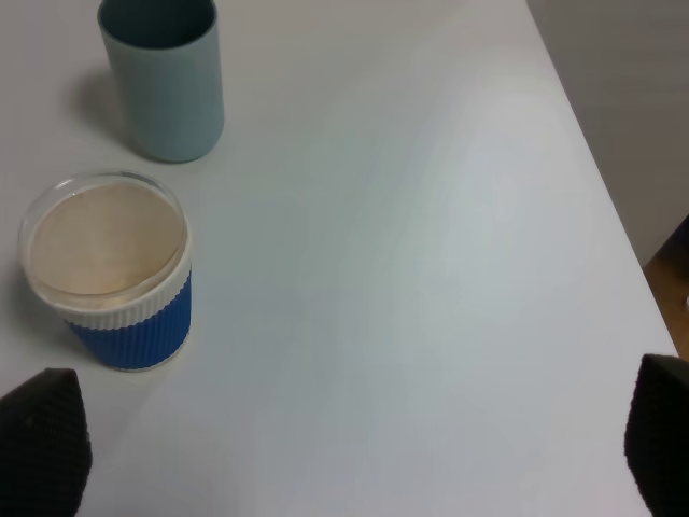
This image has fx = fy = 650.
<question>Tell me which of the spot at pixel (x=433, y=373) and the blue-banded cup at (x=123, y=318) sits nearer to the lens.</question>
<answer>the blue-banded cup at (x=123, y=318)</answer>
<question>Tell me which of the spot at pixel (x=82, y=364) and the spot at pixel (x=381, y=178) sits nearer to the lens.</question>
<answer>the spot at pixel (x=82, y=364)</answer>
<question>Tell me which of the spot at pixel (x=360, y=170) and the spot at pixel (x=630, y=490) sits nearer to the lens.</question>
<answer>the spot at pixel (x=630, y=490)</answer>
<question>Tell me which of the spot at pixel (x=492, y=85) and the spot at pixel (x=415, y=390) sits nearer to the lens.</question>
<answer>the spot at pixel (x=415, y=390)</answer>
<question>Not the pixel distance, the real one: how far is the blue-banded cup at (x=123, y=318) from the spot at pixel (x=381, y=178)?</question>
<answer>231 millimeters</answer>
